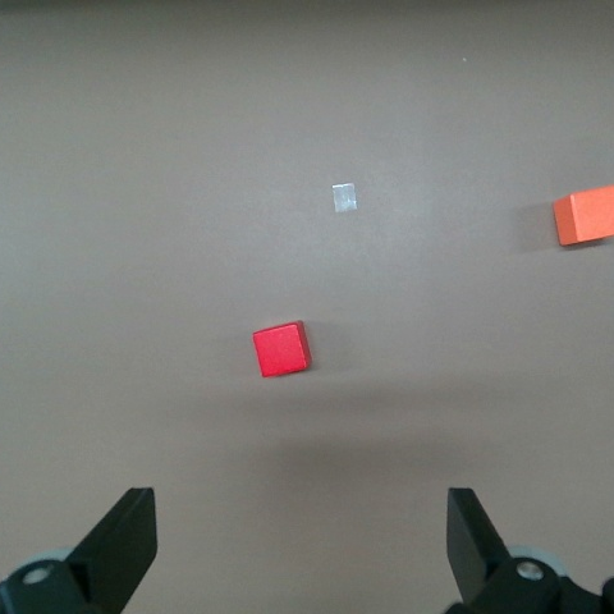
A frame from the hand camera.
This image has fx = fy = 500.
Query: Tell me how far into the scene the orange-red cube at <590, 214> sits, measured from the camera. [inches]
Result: Approximately 19.7 inches.
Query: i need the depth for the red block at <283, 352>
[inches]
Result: I'd estimate 20.3 inches.
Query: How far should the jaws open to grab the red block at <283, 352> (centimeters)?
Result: Looks like 5.4 centimeters.
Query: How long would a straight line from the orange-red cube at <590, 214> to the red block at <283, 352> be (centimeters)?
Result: They're about 34.4 centimeters apart.
